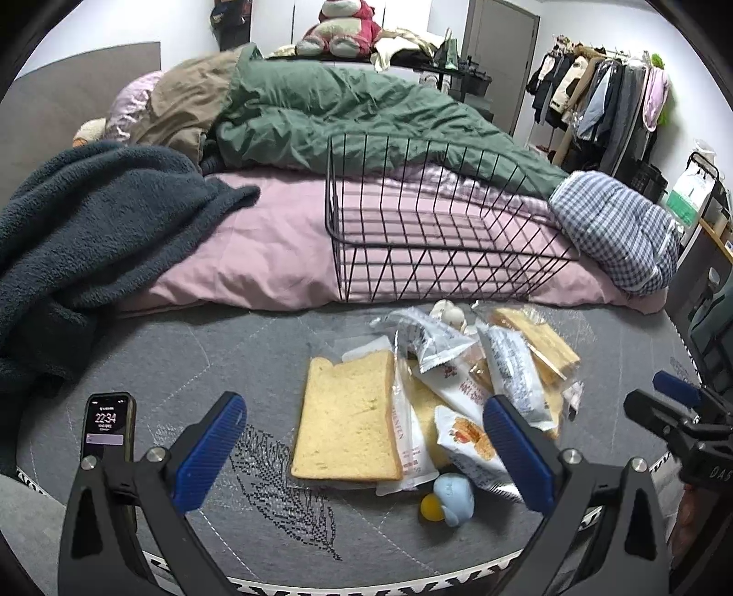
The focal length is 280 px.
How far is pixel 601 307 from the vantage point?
383 mm

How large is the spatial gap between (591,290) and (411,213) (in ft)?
1.15

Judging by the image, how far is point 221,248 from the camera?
327 mm

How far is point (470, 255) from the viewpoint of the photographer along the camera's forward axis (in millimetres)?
379

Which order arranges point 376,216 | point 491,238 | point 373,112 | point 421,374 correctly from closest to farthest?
1. point 421,374
2. point 491,238
3. point 376,216
4. point 373,112

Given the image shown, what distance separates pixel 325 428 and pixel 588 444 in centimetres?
30.6

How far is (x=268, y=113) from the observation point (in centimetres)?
54.0

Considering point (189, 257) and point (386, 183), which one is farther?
point (386, 183)

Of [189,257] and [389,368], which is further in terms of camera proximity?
[189,257]

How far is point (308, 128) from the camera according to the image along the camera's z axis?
0.51 meters

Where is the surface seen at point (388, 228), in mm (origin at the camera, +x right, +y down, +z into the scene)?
(40, -132, 429)

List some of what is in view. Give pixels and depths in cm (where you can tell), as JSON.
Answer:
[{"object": "grey quilted mattress", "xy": [192, 348], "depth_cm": 27.5}, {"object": "small blue toy", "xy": [451, 497], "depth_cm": 16.5}, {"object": "phone", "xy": [107, 426]}, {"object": "pink duvet", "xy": [265, 256], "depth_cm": 32.9}, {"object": "wire basket", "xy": [430, 229]}]

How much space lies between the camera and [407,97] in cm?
70.9

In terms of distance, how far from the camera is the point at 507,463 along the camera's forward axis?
0.257 ft

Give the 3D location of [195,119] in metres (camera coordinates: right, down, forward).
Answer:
(-0.386, -0.446, 0.451)

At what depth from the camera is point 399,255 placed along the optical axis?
0.36 metres

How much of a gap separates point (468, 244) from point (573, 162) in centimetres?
194.7

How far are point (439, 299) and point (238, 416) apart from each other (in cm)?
29.2
